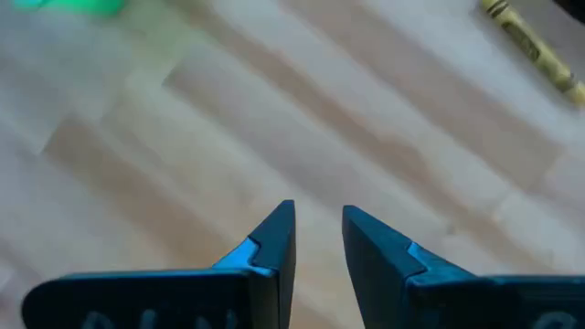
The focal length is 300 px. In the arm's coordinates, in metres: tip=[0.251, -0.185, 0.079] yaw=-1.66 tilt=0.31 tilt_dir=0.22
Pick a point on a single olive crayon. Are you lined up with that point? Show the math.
Single olive crayon: pixel (536, 47)
Where the gripper would land: (327, 184)
Offset right in the image ≈ 0.125 m
Offset up in the image ≈ 0.084 m
Image right, in the arm's axes = (cos(yaw), sin(yaw)) = (cos(-1.66), sin(-1.66)) = (-0.089, -0.996)
Image up, in the arm's axes = (-sin(yaw), cos(yaw)) = (0.996, -0.089)
Move = offset right × image right + offset up × image up = 0.125 × (-0.089, -0.996) + 0.084 × (0.996, -0.089) = (0.073, -0.132) m
New position = tip + move = (0.251, -0.185) + (0.073, -0.132) = (0.324, -0.317) m
Distance to move = √(0.073² + (-0.132)²) = 0.151 m
Lined up (within 0.02 m)? 0.151 ≥ 0.02, so no
